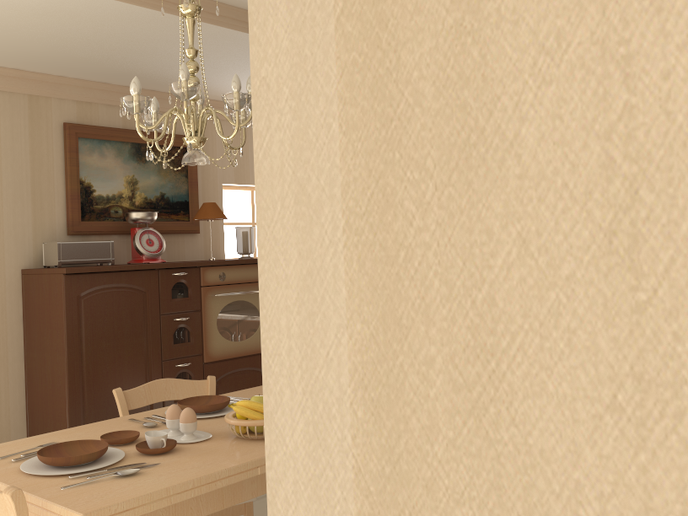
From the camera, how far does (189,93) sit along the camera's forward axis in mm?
2405

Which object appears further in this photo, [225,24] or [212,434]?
[225,24]

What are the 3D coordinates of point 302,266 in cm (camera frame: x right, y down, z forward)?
(-2, 0, 31)

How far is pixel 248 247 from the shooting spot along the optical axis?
16.6 ft

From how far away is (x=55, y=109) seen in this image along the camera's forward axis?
4492mm

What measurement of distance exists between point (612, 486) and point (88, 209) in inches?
185

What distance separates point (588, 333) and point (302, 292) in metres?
0.12

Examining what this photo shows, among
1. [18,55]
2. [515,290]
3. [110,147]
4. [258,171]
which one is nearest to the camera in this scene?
[515,290]

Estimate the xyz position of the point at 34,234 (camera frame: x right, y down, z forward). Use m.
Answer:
(-1.82, -0.14, 4.38)

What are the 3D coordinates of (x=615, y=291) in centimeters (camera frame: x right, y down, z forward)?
(8, 1, 23)

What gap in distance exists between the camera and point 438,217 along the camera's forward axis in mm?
268

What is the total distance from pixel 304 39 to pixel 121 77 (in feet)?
15.1

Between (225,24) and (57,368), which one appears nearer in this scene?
(225,24)

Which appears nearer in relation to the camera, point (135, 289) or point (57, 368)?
point (57, 368)

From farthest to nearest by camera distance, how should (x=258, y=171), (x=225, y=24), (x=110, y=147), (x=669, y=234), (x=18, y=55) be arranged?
(x=110, y=147)
(x=18, y=55)
(x=225, y=24)
(x=258, y=171)
(x=669, y=234)

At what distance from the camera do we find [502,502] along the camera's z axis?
26 cm

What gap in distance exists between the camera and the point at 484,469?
0.26 meters

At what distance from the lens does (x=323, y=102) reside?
303 mm

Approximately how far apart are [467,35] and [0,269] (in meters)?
4.45

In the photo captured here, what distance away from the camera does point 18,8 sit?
3246mm

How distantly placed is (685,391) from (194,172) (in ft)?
16.9

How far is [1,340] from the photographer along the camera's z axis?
4.23 meters

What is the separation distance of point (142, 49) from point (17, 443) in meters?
2.24
